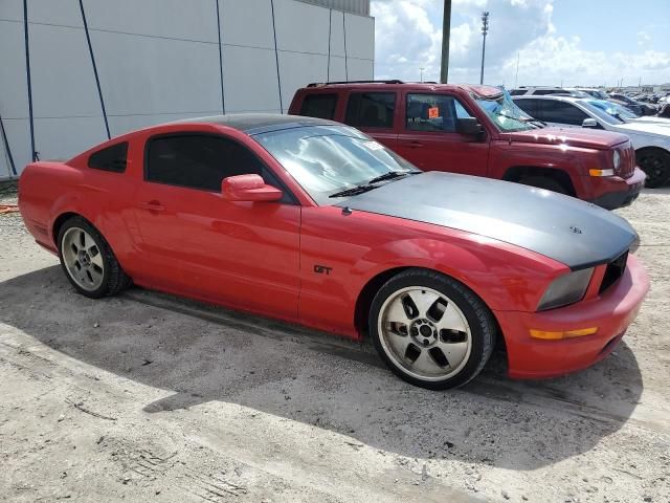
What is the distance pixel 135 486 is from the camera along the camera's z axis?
2326 millimetres

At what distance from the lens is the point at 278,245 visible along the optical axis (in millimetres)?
3281

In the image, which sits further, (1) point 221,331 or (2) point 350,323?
(1) point 221,331

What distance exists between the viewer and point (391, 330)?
307 centimetres

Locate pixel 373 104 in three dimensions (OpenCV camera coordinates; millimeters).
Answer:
(483, -1860, 6781)

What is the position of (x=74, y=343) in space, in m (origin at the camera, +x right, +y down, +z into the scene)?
(-1.79, 0.63, 3.70)

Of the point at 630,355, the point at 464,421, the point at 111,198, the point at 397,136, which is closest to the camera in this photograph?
the point at 464,421

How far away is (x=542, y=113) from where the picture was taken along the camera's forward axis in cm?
1008

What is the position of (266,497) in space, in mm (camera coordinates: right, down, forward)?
(-289, 1034, 2260)

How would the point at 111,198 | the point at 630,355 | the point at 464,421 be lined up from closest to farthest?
the point at 464,421
the point at 630,355
the point at 111,198

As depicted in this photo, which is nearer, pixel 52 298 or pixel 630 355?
pixel 630 355

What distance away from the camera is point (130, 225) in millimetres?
3984

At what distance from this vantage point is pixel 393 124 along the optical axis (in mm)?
6668

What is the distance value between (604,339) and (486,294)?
68 centimetres

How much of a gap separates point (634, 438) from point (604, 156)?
400cm

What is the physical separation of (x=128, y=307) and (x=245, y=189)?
1762 millimetres

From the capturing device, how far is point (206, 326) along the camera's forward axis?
3914mm

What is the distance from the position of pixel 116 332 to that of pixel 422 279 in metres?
2.30

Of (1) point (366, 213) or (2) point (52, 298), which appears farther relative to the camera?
(2) point (52, 298)

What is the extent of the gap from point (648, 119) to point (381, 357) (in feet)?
34.2

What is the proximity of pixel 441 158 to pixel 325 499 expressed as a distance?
4.85 metres

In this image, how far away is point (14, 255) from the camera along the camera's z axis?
5754 millimetres

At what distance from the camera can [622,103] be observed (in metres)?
23.9
